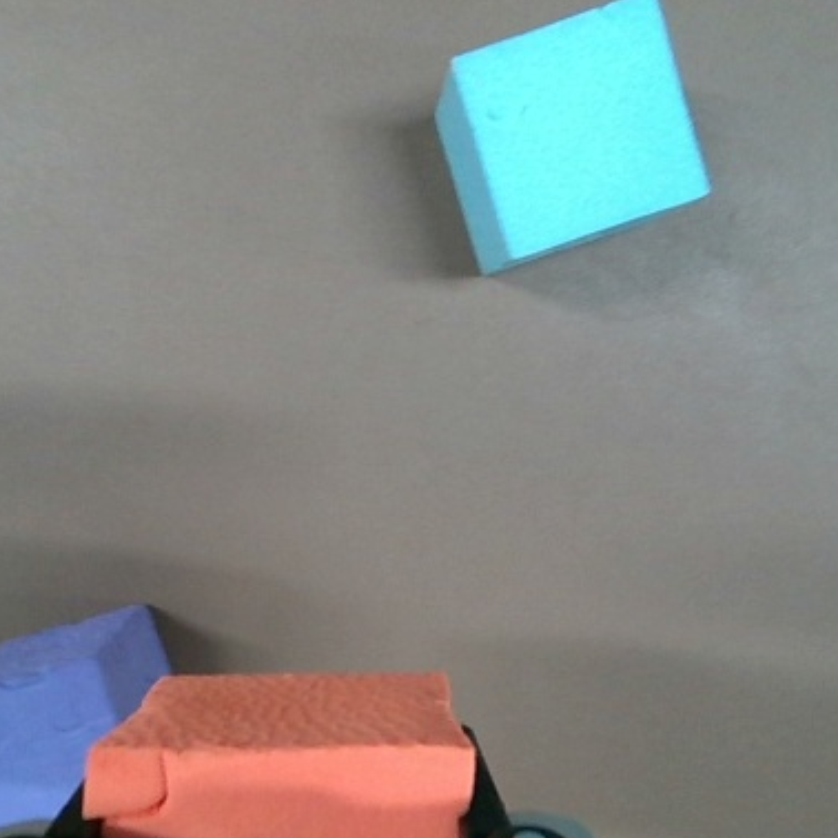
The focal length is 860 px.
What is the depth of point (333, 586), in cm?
31.8
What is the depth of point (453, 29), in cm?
29.5
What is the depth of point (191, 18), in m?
0.30
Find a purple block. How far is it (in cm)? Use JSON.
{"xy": [18, 723], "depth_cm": 26.6}
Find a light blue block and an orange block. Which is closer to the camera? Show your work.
Light blue block: pixel (564, 118), depth ~ 24.0 cm
Orange block: pixel (280, 810), depth ~ 12.1 cm
Comparison: 12.1 < 24.0
Closer to the camera: orange block
